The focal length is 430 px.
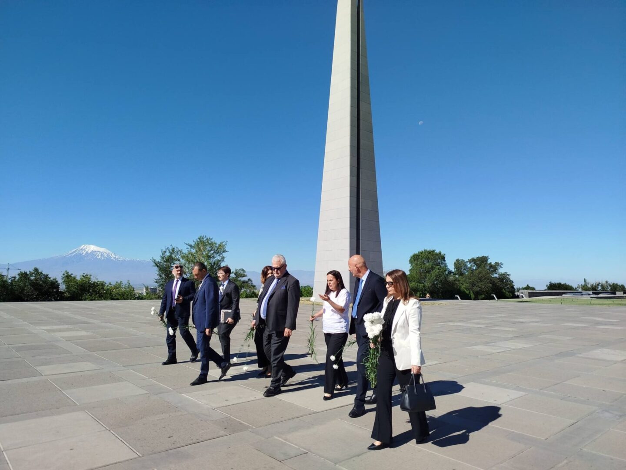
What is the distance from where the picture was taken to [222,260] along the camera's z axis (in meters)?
39.3

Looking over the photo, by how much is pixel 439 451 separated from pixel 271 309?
2.95 metres

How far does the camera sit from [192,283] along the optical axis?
749cm

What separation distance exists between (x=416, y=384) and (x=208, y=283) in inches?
153

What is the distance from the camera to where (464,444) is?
4180 mm

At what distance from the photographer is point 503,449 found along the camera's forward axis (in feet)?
13.4

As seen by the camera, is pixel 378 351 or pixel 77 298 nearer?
pixel 378 351

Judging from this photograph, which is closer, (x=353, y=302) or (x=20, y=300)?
(x=353, y=302)

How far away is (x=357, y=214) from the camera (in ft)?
75.0

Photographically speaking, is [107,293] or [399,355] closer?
[399,355]

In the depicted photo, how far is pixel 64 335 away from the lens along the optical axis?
37.7 feet

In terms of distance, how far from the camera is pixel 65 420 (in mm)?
4781

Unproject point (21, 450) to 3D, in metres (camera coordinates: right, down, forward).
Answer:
(-2.65, 1.96, 3.93)

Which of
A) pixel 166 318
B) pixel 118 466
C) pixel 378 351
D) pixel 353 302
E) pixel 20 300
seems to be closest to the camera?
pixel 118 466

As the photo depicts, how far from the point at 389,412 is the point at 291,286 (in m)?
2.53

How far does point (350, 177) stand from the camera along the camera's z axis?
22.5m

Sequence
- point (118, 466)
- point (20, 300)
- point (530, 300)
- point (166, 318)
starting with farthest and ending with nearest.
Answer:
point (530, 300) → point (20, 300) → point (166, 318) → point (118, 466)

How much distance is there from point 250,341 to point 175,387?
167 inches

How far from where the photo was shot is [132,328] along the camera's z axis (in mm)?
13273

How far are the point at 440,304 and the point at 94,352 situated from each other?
24.1 meters

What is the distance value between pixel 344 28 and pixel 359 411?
23.5 meters

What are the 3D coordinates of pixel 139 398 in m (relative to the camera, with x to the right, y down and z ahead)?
(-2.25, 2.13, 5.62)

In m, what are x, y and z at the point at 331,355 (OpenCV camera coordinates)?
(0.24, 1.53, 5.50)
